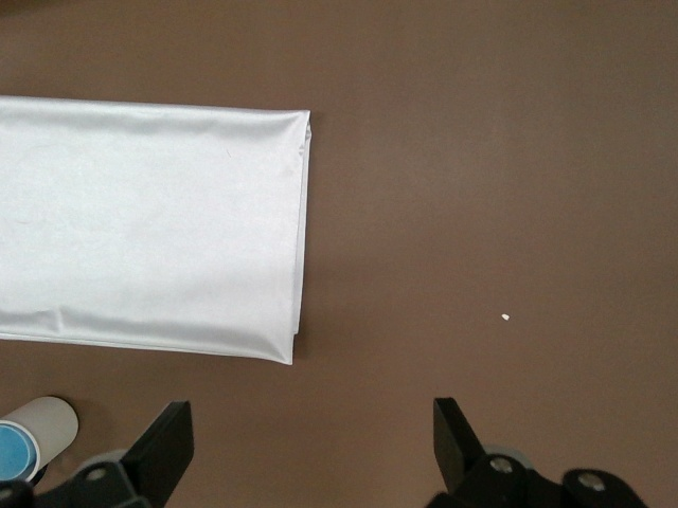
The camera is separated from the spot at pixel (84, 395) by 24.3 inches.
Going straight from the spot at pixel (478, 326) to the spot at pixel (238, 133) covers 16.8 inches.
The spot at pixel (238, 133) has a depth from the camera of 22.1 inches.
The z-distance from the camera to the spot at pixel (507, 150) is 21.7 inches.
